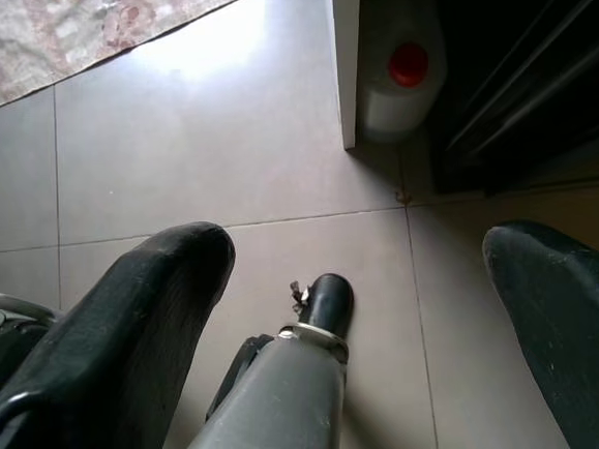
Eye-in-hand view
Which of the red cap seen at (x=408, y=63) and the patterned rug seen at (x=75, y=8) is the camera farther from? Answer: the patterned rug
